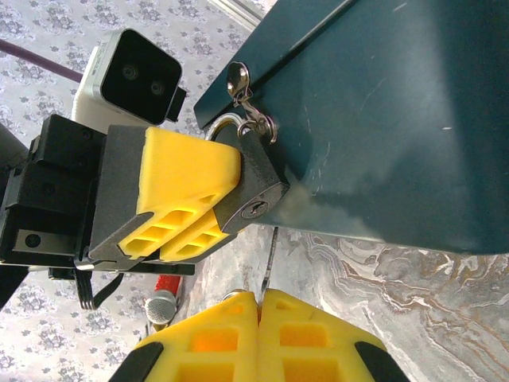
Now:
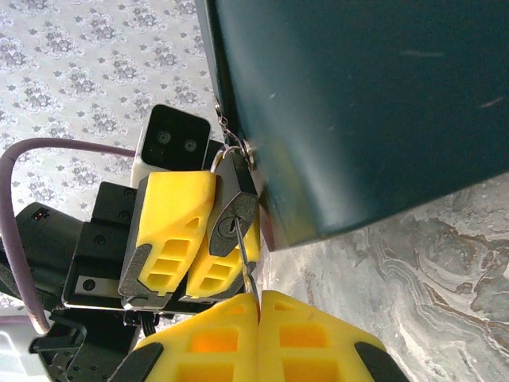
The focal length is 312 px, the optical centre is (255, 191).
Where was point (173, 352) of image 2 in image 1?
on the gripper
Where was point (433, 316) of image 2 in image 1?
[346, 285]
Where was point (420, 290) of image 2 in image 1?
[338, 266]
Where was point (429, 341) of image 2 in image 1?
[342, 306]
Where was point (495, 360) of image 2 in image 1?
[387, 310]
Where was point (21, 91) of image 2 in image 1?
out of view
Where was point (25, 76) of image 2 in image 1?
out of view
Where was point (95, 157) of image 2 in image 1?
hidden
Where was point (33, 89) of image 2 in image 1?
out of view
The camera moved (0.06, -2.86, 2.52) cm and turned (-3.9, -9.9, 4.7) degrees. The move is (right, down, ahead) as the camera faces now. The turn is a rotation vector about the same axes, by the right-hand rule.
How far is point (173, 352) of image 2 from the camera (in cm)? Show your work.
Same point in image 1: it moves with the camera, so can't triangulate
Depth by eye ≈ 6.1 cm
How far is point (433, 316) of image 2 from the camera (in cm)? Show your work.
Same point in image 1: (346, 285)
Lens distortion: small
Without the rotation = (346, 285) rotated by (3.9, 9.9, -4.7) degrees = (413, 258)
Parallax in y = 258 − 316 = -58 px
Pixels from centre = 258 − 191 = 67 px
Depth = (focal length × move down − pixels from centre × move ahead) ÷ parallax = (312 × (-2.86) − 67 × 2.52) ÷ (-58) = (-892.32 − 168.84) ÷ (-58) = -1061.16 ÷ (-58) = 18.3 cm
